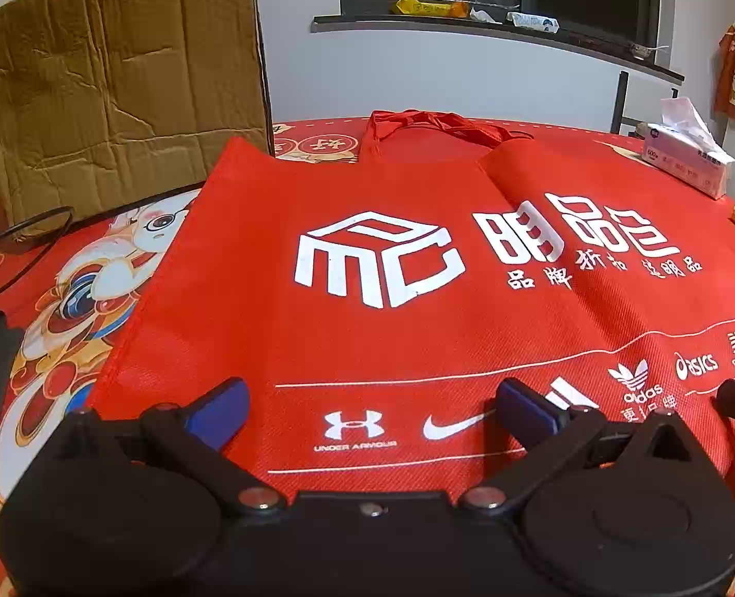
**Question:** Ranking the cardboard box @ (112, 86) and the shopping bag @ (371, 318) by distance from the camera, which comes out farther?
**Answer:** The cardboard box

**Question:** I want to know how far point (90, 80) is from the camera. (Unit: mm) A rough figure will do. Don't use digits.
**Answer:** Two hundred thirty-six millimetres

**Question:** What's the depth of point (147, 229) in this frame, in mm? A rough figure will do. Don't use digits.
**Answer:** Two hundred eighty-six millimetres

